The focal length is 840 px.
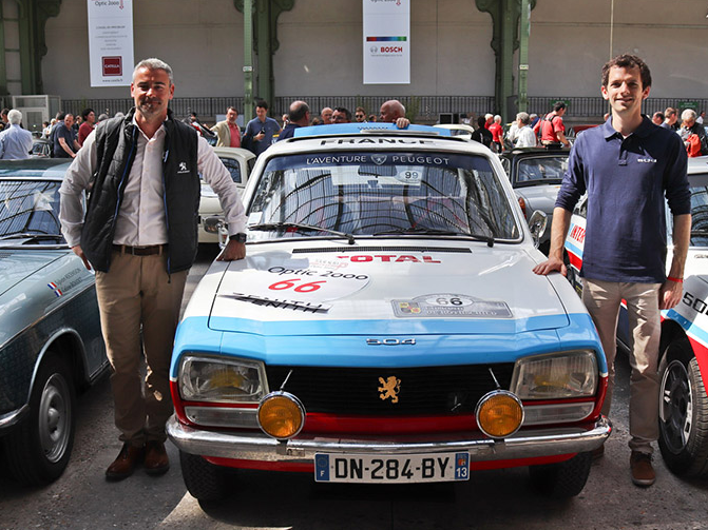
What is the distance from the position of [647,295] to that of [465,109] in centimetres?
2349

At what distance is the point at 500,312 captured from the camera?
3389 millimetres

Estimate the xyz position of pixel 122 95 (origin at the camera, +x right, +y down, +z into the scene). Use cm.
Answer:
(-757, -557, 2788)

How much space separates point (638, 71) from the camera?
3.89 m

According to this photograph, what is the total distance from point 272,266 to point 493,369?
1.29 metres

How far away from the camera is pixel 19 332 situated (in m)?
3.84

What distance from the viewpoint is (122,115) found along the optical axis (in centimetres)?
425

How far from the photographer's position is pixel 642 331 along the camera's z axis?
401 cm

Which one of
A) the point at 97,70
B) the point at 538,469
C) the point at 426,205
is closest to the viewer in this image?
the point at 538,469

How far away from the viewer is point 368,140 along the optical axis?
4868mm

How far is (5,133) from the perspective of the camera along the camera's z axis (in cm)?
1239

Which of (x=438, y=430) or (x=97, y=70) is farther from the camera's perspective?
(x=97, y=70)

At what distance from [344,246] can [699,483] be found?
209 centimetres

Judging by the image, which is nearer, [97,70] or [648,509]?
[648,509]

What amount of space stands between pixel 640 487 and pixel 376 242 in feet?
5.78

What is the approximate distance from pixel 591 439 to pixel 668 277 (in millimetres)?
1117

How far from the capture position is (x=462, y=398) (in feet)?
10.4

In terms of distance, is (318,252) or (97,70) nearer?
(318,252)

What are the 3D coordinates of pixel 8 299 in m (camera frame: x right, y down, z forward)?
(-1.60, 0.16, 3.94)

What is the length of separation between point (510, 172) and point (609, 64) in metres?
6.94

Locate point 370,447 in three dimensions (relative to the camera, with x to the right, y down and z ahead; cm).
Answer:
(6, 67, 306)

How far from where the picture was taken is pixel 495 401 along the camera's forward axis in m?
3.09

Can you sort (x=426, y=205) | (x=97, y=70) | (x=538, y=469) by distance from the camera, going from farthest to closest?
1. (x=97, y=70)
2. (x=426, y=205)
3. (x=538, y=469)
